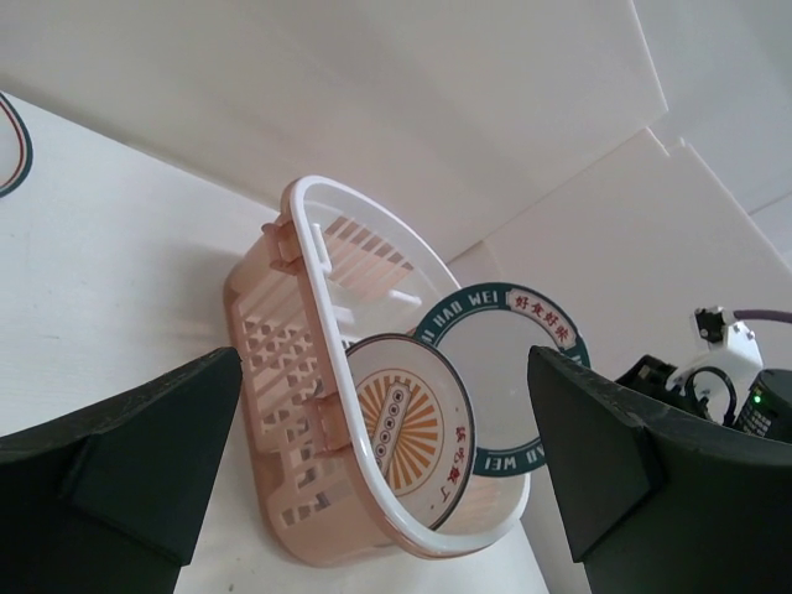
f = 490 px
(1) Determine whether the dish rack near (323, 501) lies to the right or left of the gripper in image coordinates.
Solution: left
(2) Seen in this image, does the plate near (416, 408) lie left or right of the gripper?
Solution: right
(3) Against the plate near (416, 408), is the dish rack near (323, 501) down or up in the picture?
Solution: down
